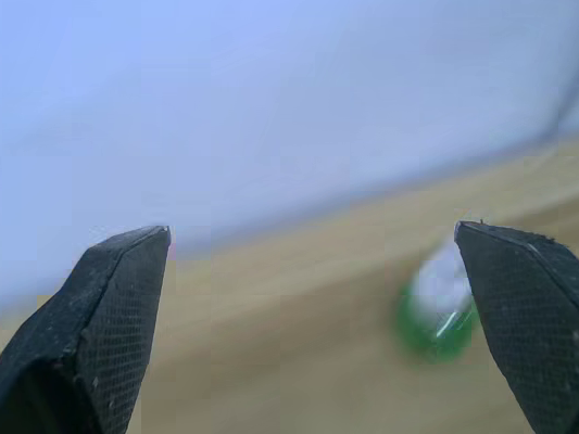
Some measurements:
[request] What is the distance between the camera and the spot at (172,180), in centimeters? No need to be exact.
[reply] The range from the camera to the spot at (172,180) is 28 centimeters.
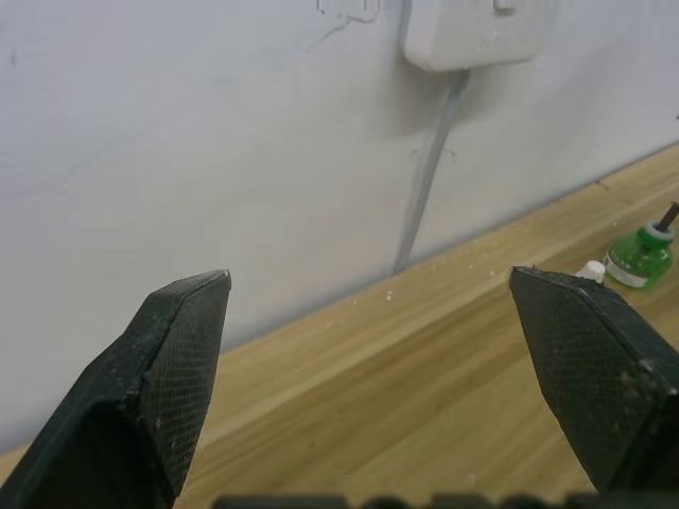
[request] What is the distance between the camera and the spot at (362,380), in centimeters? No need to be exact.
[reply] The range from the camera to the spot at (362,380) is 28 centimeters.
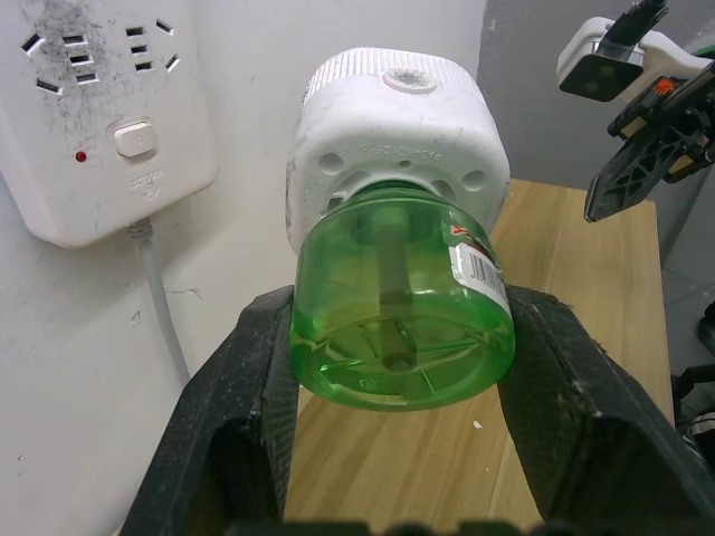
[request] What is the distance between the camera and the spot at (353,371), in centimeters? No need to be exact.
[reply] The range from the camera to the spot at (353,371) is 8 centimeters.
